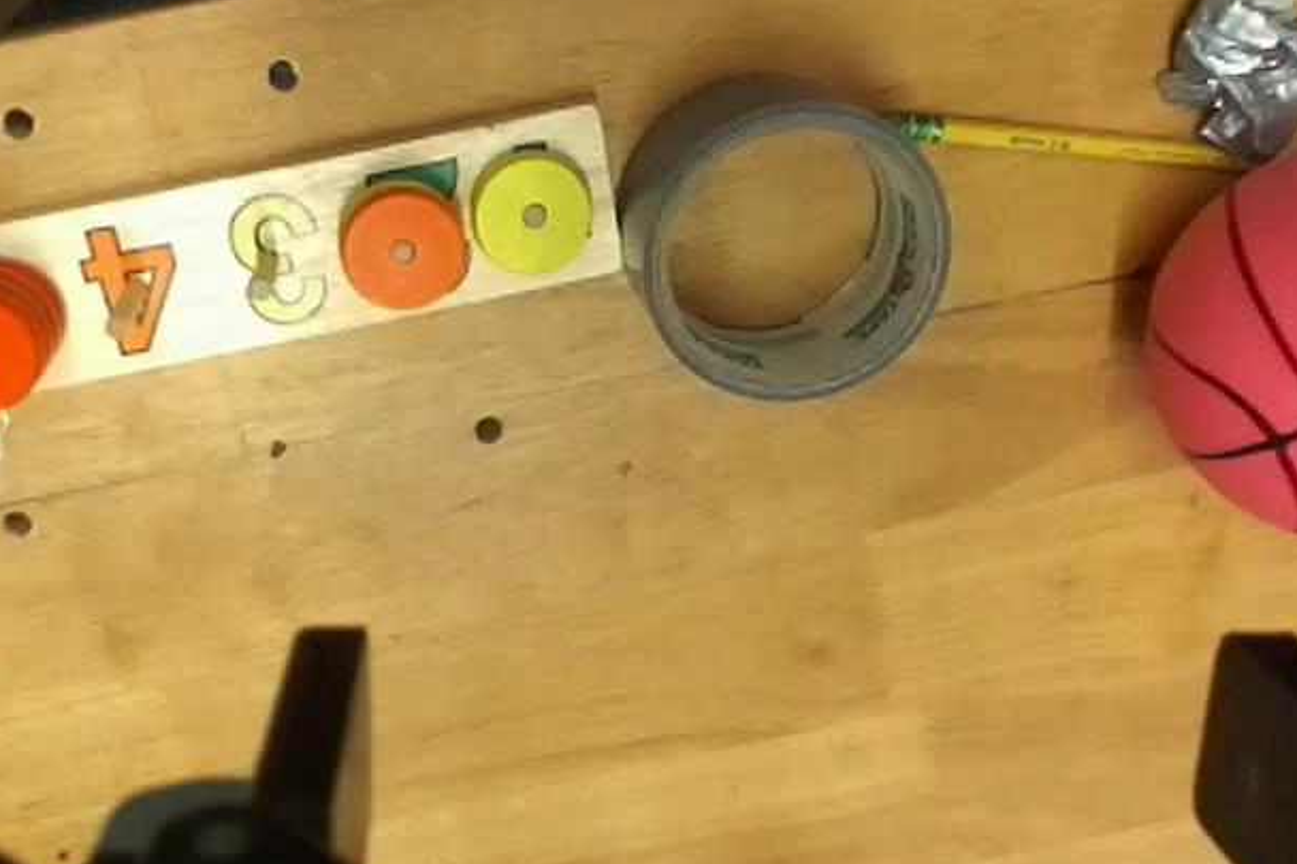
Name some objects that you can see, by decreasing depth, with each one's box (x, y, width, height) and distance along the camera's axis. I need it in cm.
1. gray duct tape roll: [617, 75, 334, 326]; 48.9 cm
2. yellow ring: [469, 149, 124, 126]; 47.0 cm
3. orange ring: [339, 183, 130, 128]; 46.7 cm

